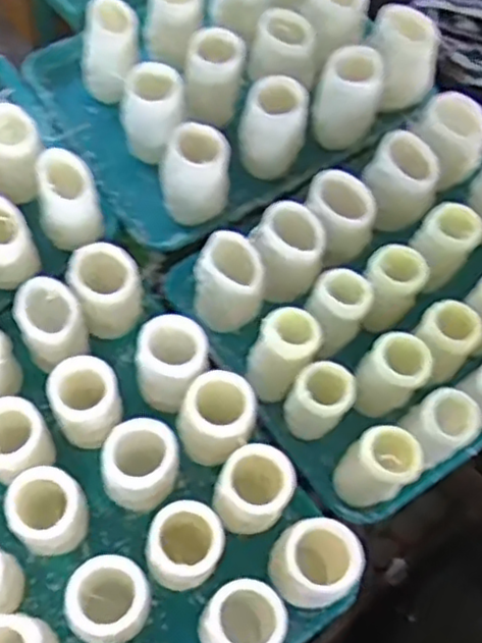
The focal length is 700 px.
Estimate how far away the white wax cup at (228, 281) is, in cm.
74.8
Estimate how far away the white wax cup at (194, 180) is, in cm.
77.8
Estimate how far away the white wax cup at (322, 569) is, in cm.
61.9
